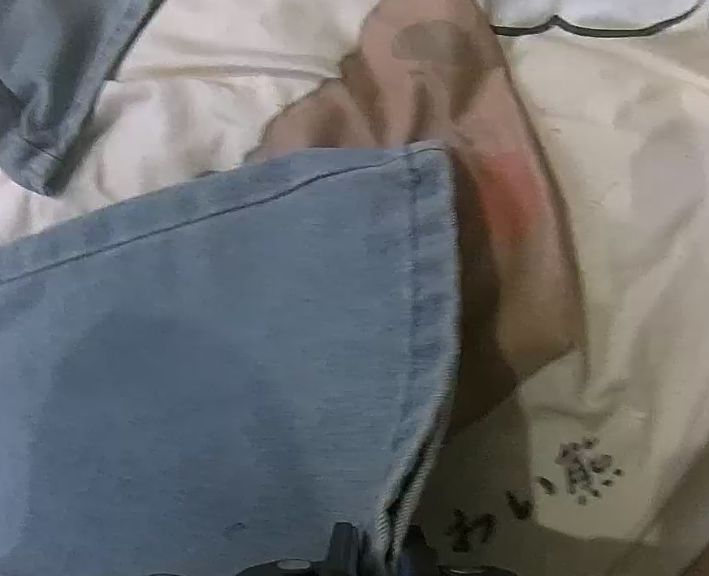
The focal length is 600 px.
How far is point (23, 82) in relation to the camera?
0.985ft

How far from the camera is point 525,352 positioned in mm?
215

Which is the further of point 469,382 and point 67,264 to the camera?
point 67,264

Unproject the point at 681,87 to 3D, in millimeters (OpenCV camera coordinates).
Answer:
(126, -86, 205)

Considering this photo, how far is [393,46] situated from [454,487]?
0.184 meters

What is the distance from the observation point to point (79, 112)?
11.63 inches

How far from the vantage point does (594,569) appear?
0.196 metres

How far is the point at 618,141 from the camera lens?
213 millimetres

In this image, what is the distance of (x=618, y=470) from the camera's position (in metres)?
0.198

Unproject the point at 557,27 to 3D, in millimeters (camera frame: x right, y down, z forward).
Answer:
(82, -113, 227)

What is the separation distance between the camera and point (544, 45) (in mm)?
229

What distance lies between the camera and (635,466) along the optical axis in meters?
0.196

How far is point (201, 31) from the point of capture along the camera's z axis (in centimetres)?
28.1

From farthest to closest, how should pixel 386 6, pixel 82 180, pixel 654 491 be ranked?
pixel 82 180
pixel 386 6
pixel 654 491

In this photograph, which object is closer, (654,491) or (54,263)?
(654,491)

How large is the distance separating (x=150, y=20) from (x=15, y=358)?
7.61 inches

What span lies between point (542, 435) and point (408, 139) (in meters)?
0.128

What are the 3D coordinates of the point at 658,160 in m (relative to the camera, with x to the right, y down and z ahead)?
(0.114, -0.053, 0.206)

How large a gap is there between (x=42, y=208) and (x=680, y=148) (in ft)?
1.039

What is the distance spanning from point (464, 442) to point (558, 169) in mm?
113

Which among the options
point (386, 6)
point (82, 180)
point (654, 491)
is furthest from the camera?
point (82, 180)

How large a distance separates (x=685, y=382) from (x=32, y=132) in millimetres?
343

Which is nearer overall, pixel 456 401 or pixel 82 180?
pixel 456 401
